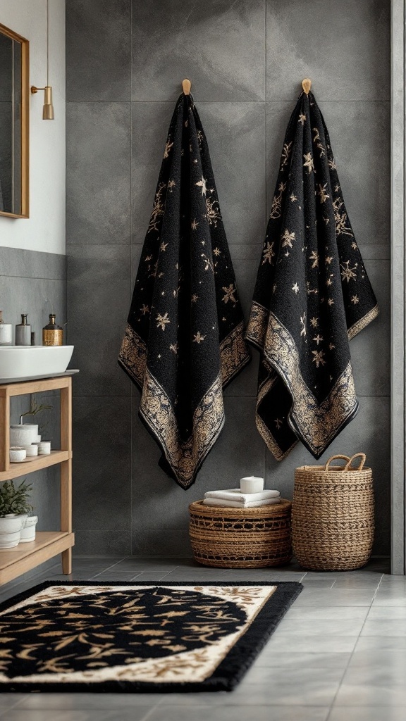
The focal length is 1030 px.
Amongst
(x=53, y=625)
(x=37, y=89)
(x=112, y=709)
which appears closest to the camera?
(x=112, y=709)

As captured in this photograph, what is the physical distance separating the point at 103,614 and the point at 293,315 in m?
1.56

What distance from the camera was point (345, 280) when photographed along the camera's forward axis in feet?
14.7

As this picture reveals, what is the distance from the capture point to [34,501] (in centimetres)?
428

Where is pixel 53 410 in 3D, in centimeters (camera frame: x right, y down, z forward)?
(-65, 22, 450)

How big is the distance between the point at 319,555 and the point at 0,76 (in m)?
2.29

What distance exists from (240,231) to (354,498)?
130 cm

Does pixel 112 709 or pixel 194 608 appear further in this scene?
pixel 194 608

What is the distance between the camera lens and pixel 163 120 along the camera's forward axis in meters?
4.67

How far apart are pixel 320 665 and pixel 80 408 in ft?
7.06

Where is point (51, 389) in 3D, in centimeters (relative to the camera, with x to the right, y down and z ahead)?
(-61, 12, 412)

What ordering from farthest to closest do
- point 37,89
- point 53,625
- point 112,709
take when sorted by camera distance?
point 37,89, point 53,625, point 112,709

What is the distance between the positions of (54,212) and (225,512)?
152 cm

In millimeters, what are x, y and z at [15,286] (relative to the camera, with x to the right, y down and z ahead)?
(-741, -292, 4074)

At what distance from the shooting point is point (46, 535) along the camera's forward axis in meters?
4.08

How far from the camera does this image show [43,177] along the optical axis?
4.42 meters

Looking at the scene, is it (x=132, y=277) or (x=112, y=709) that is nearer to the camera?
(x=112, y=709)

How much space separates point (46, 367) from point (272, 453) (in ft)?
4.09

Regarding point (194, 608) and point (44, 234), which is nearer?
point (194, 608)

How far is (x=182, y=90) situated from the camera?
464 centimetres

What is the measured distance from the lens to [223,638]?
305cm

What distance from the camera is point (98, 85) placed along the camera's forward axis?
4695mm

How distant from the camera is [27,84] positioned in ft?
13.7
